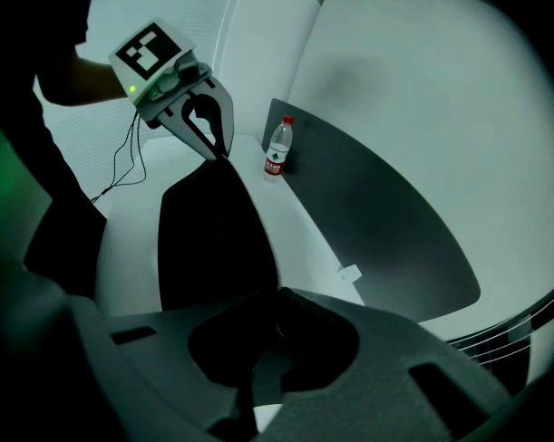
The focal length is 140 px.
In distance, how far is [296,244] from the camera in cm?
35.2

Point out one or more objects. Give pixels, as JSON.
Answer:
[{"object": "clear plastic bottle", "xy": [276, 149]}]

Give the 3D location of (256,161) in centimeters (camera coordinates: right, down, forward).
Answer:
(-9.0, -25.8, 56.3)

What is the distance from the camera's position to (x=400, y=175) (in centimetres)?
17.6

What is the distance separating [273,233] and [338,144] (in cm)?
26.8

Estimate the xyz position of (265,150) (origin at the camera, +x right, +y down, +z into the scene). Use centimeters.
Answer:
(-5.5, -33.2, 60.2)

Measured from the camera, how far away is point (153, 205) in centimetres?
30.5

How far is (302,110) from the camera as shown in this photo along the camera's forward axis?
13.42 inches

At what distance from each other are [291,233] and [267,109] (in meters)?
0.759

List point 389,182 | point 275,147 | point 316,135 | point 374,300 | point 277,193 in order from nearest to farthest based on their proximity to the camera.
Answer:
point 389,182, point 374,300, point 316,135, point 275,147, point 277,193

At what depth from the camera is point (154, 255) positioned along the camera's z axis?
23.3 cm

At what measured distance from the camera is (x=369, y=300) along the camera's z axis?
258 millimetres

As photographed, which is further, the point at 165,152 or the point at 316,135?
the point at 165,152

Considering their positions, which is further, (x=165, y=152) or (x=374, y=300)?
(x=165, y=152)

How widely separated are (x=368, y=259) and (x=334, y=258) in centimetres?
10.5

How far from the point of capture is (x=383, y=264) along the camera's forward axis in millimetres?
225

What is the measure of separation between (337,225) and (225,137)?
11.98 inches

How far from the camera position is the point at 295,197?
467mm
